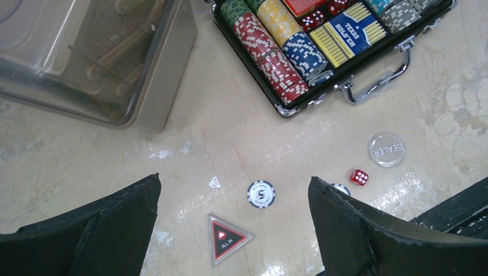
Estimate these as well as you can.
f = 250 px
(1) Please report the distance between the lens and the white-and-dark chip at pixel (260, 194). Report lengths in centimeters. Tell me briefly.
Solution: Close to 35.7 cm.
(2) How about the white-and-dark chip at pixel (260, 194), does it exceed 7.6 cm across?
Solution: No.
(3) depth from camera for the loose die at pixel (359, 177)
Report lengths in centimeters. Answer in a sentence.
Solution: The camera is 34.1 cm from the loose die at pixel (359, 177).
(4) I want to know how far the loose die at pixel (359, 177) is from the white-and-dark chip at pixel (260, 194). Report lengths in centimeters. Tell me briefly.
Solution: About 14.1 cm.
